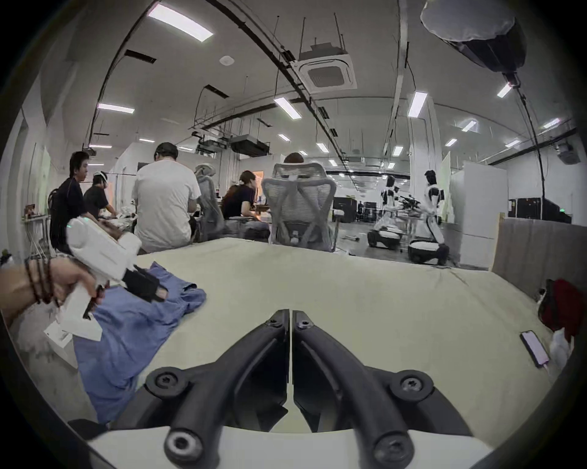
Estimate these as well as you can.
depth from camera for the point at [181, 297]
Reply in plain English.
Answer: The camera is 39.6 cm from the point at [181, 297].
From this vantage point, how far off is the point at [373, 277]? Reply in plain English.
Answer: It's about 66.7 cm away.
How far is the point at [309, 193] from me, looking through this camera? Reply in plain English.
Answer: Close to 106.3 cm.
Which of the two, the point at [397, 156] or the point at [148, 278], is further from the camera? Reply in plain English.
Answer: It's the point at [397, 156].
